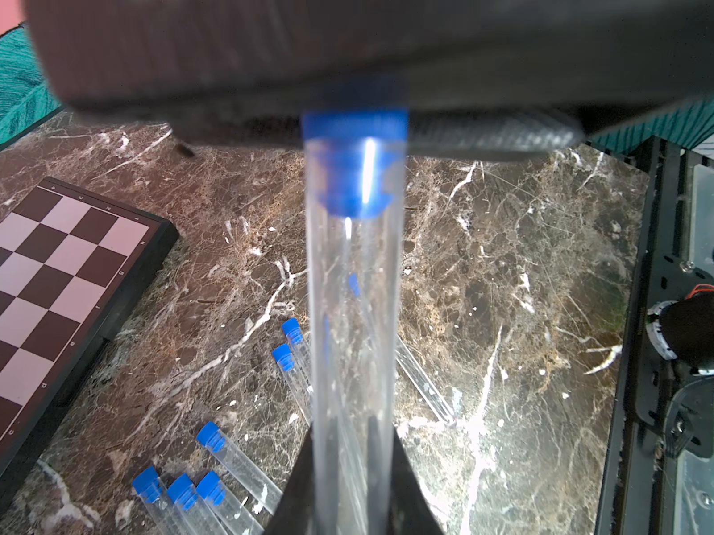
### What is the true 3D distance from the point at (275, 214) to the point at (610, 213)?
42.5 cm

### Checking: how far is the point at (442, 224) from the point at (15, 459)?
42.3 cm

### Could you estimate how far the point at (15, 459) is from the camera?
21.2 cm

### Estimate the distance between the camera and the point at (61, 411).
23.9 cm

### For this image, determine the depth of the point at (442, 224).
36.4 cm

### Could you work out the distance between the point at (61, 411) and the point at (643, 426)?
51.3 cm

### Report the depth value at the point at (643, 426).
29.5 cm

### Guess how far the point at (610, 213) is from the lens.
39.9 cm

